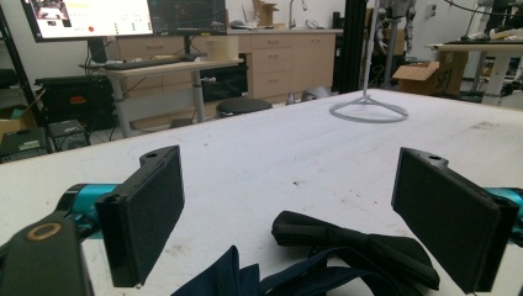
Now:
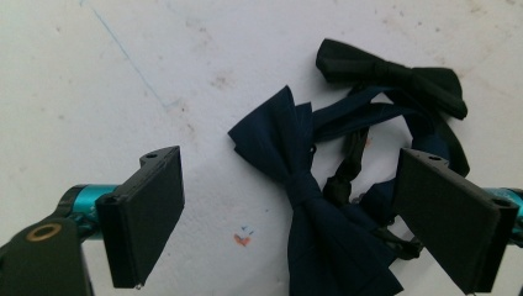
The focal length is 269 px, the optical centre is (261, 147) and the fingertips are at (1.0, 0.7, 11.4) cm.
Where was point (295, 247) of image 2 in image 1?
out of view
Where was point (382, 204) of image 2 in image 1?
out of view
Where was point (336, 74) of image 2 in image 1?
[286, 236]
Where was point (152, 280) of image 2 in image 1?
out of view
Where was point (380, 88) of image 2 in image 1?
[333, 248]
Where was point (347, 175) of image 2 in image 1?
out of view
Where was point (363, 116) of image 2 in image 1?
[318, 281]
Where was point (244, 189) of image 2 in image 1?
out of view
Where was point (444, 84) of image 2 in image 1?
[408, 251]
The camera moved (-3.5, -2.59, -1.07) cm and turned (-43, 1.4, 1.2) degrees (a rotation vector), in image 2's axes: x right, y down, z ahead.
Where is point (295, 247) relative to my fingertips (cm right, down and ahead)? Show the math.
Match in image 1: out of view, so can't triangulate
Depth: about 12.4 cm
Right of the camera = (x - centre x) * depth / focal length = (295 - 261) * 12.4 / 269 = 1.6 cm
Down from the camera = (y - centre y) * depth / focal length = (247 - 147) * 12.4 / 269 = 4.6 cm
From the fingertips = (right, down, depth) - fingertips = (1.6, 4.6, 12.4) - (1.0, 0.7, 11.4) = (0.6, 3.9, 1.0) cm
Would the fingertips close on that exact spot? no
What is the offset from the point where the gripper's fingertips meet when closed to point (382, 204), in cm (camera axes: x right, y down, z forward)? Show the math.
Match in image 1: out of view, so can't triangulate
Depth: about 13.2 cm
Right of the camera = (x - centre x) * depth / focal length = (382 - 261) * 13.2 / 269 = 5.9 cm
Down from the camera = (y - centre y) * depth / focal length = (204 - 147) * 13.2 / 269 = 2.8 cm
From the fingertips = (right, down, depth) - fingertips = (5.9, 2.8, 13.2) - (1.0, 0.7, 11.4) = (4.9, 2.1, 1.8) cm
Would the fingertips close on that exact spot? no
